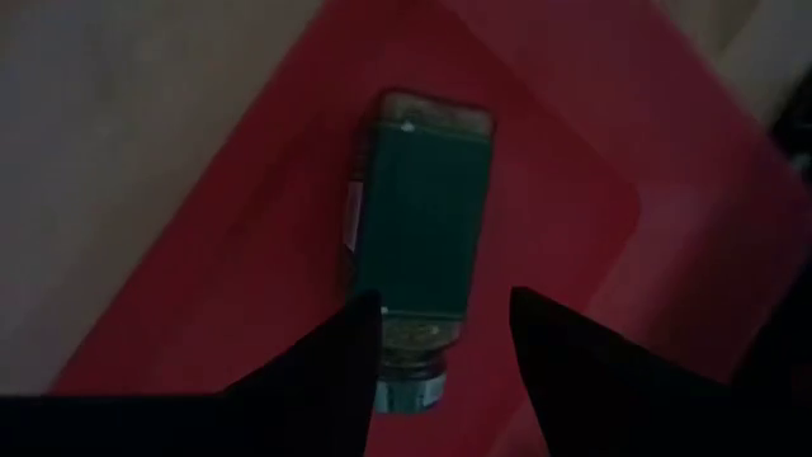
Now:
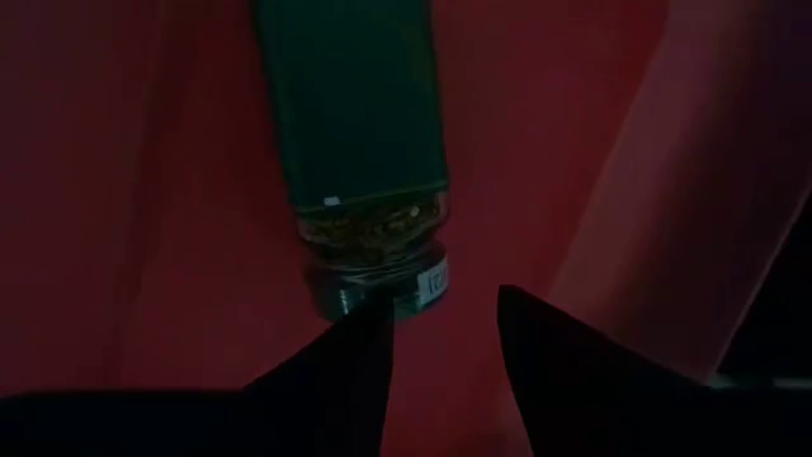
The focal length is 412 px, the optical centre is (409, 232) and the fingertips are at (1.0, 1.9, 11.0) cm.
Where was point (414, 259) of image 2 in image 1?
[424, 367]
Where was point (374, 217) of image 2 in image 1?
[406, 327]
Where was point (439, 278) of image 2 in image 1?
[438, 388]
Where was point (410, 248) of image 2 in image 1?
[424, 357]
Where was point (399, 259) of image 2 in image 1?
[414, 364]
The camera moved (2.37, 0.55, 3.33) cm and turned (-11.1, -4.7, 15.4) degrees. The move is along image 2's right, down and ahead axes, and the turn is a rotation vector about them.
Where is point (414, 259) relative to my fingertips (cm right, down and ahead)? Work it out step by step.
In image 1: (424, 367)
Lens distortion: small
Corrected for the turn = (424, 367) rotated by (11.1, 4.7, -15.4) degrees = (480, 272)
Parallax in x = 480 - 414 = 66 px
Pixels from centre = 480 - 409 = 71 px
Depth = (focal length * move right - pixels from centre * move ahead) / parallax = (412 * 2.37 - 71 * 3.33) / 66 = (976.44 - 236.43) / 66 = 740.01 / 66 = 11.2 cm
Right of the camera = (x - centre x) * depth / focal length = (414 - 409) * 11.2 / 412 = 0.1 cm
Down from the camera = (y - centre y) * depth / focal length = (259 - 232) * 11.2 / 412 = 0.7 cm
Offset = (right, down, depth) - fingertips = (0.1, 0.7, 11.2) - (1.0, 1.9, 11.0) = (-0.9, -1.2, 0.2) cm
Between the fingers? maybe
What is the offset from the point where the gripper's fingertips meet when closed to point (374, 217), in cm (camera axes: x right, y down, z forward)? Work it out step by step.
In image 1: (406, 327)
Lens distortion: small
Corrected for the turn = (406, 327) rotated by (11.1, 4.7, -15.4) degrees = (454, 240)
Parallax in x = 454 - 374 = 80 px
Pixels from centre = 454 - 409 = 45 px
Depth = (focal length * move right - pixels from centre * move ahead) / parallax = (412 * 2.37 - 45 * 3.33) / 80 = (976.44 - 149.85) / 80 = 826.59 / 80 = 10.3 cm
Right of the camera = (x - centre x) * depth / focal length = (374 - 409) * 10.3 / 412 = -0.9 cm
Down from the camera = (y - centre y) * depth / focal length = (217 - 232) * 10.3 / 412 = -0.4 cm
Offset = (right, down, depth) - fingertips = (-0.9, -0.4, 10.3) - (1.0, 1.9, 11.0) = (-1.9, -2.3, -0.7) cm
Between the fingers? no
